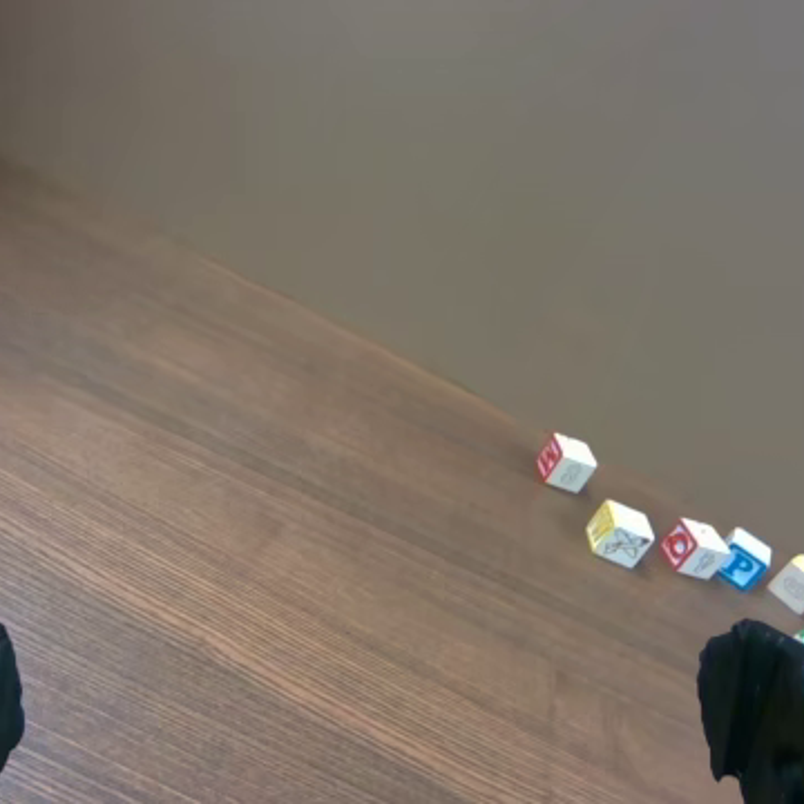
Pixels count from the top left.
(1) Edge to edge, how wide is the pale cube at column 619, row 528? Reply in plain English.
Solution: About 4.0 centimetres, judging by the image.
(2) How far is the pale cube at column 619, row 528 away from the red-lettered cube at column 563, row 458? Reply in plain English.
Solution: The distance is about 7.3 centimetres.
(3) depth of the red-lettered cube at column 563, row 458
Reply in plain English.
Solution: That's 53.8 centimetres.
